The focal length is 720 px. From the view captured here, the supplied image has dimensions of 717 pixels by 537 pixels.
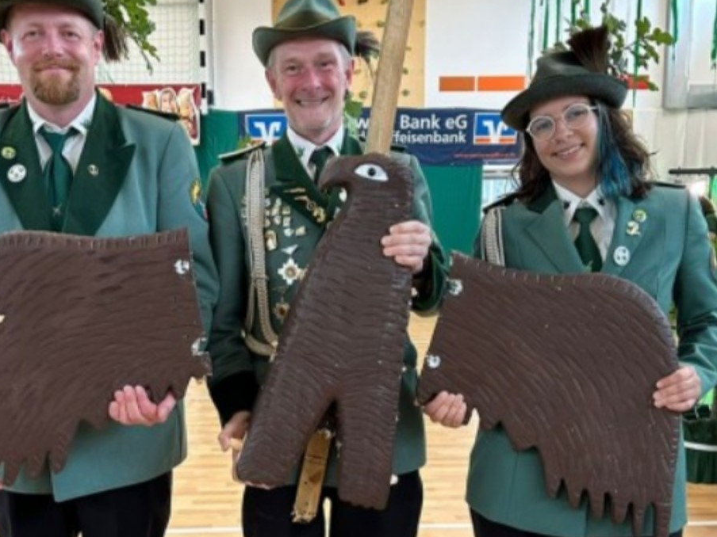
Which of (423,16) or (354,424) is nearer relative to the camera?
(354,424)

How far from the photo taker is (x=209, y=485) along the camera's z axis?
10.3 feet

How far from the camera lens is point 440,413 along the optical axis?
114 centimetres

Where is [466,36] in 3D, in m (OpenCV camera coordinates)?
(1.36, -2.93, 9.22)

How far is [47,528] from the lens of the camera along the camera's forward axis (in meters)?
1.22

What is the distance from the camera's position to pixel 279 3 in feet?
29.8

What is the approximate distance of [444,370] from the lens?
1.15 m

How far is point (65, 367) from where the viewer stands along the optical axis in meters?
1.08

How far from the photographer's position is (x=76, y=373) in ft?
3.56

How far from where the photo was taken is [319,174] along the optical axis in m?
1.32

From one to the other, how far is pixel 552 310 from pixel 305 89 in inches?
22.0

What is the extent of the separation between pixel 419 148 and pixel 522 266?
8.04 metres

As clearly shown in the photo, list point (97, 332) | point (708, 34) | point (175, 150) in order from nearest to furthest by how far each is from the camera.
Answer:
point (97, 332), point (175, 150), point (708, 34)

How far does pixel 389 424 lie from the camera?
3.64ft

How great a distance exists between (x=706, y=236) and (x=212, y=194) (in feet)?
2.94

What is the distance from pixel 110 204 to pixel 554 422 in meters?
0.80

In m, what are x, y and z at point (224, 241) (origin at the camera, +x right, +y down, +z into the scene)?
(-0.25, -0.05, 1.32)

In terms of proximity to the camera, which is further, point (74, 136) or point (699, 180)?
point (699, 180)

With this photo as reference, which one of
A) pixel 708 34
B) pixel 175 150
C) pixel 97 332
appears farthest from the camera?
pixel 708 34

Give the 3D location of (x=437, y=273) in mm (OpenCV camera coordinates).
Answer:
(134, 9, 1236)

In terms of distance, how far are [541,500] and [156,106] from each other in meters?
7.82

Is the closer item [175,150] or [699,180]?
[175,150]

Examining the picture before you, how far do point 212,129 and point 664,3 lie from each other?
19.4 ft
